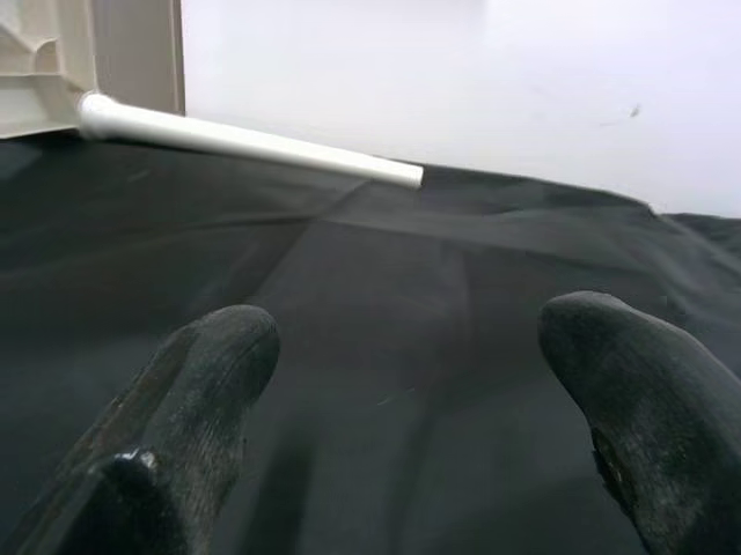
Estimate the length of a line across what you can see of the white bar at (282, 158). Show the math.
True span ≈ 35.6 cm
Endpoints: (79, 112), (414, 188)
Span in pixels = √((414 - 79)² + (188 - 112)²) = 344 px
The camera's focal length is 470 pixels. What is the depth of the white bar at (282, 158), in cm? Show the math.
Depth = focal length × true span / span in pixels = 470 × 35.6 / 344 = 48.6 cm
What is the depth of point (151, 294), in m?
0.21
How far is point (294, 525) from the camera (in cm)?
12.0
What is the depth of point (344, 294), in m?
0.23
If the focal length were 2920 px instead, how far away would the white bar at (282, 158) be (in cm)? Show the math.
Depth = focal length × true span / span in pixels = 2920 × 35.6 / 344 = 302.2 cm
